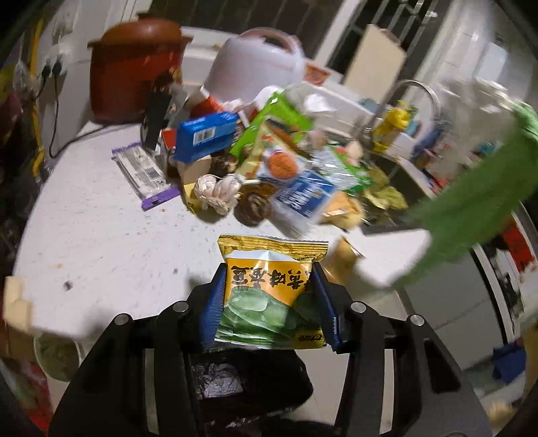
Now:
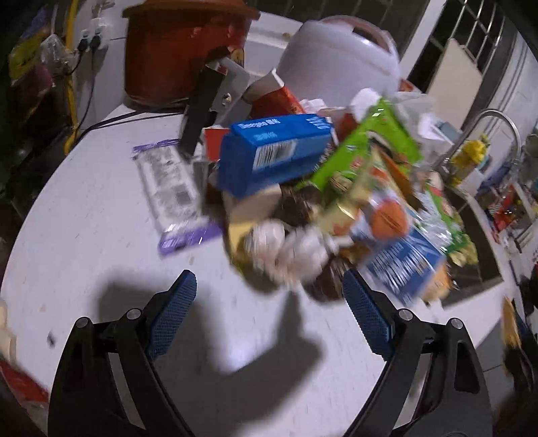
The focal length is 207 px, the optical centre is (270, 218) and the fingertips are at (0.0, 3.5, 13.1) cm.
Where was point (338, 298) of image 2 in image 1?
[261, 219]
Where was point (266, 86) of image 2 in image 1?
[197, 98]
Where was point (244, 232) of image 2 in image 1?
[193, 186]
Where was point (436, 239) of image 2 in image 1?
[341, 182]
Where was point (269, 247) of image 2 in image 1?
[207, 189]
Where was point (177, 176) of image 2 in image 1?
[147, 163]
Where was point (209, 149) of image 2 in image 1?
[166, 142]
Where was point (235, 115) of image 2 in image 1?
[179, 119]
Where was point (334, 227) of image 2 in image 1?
[246, 174]
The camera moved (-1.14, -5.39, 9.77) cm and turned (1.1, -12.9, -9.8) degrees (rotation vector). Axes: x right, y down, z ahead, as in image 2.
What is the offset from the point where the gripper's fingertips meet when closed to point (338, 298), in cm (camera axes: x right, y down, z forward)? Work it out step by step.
Same point in image 1: (261, 219)
Lens distortion: too large to triangulate
Estimated depth ~ 14.4 cm
Right of the camera ~ 5.2 cm
Down from the camera ~ 6.1 cm
Offset = (right, down, depth) - fingertips = (5.2, 6.1, 14.4) - (0.0, 3.5, 13.1) = (5.2, 2.6, 1.3) cm
Between the fingers? no
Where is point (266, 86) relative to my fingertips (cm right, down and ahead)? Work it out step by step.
Same point in image 1: (197, 98)
Lens distortion: too large to triangulate
Estimated depth ~ 15.7 cm
Right of the camera ~ -0.4 cm
Down from the camera ~ -11.7 cm
Offset = (right, down, depth) - fingertips = (-0.4, -11.7, 15.7) - (0.0, 3.5, 13.1) = (-0.4, -15.2, 2.6) cm
Between the fingers? no
